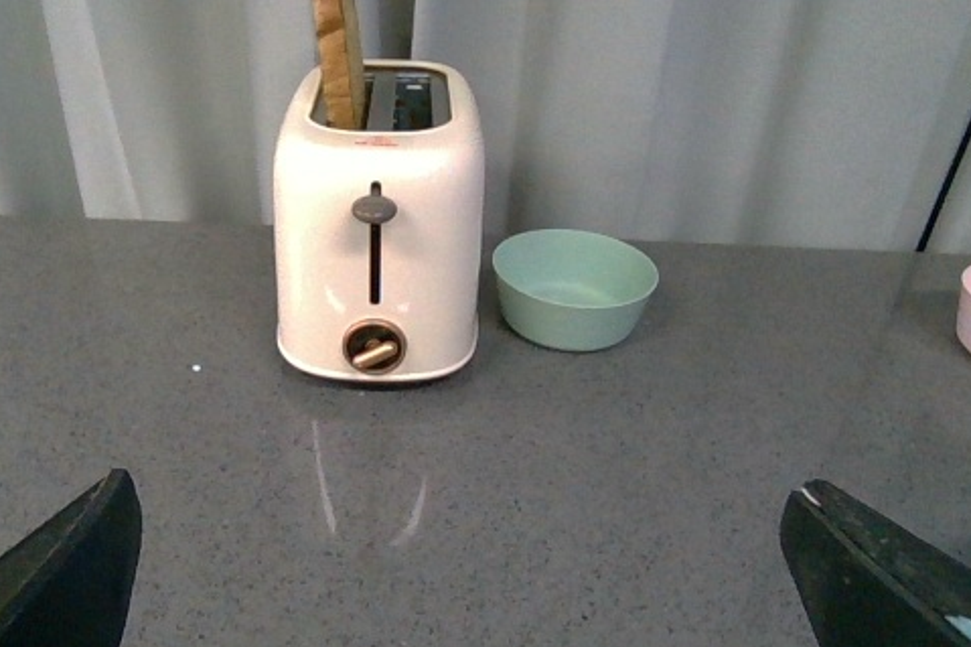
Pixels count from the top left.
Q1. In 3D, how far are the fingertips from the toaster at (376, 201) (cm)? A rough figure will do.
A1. 35 cm.

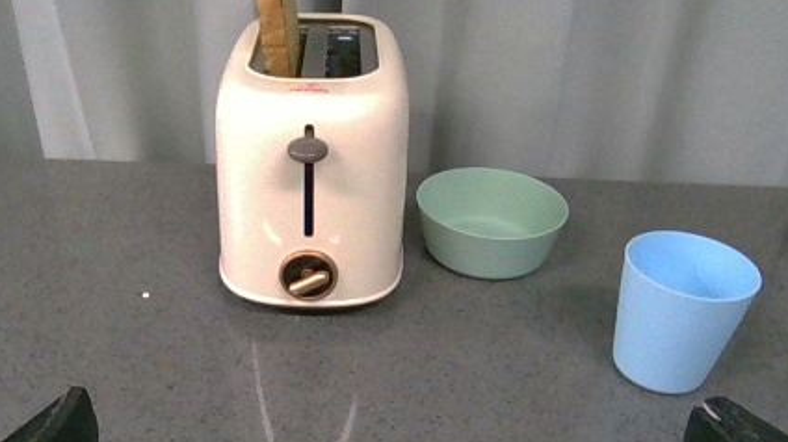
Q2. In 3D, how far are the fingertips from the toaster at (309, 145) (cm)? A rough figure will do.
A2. 35 cm.

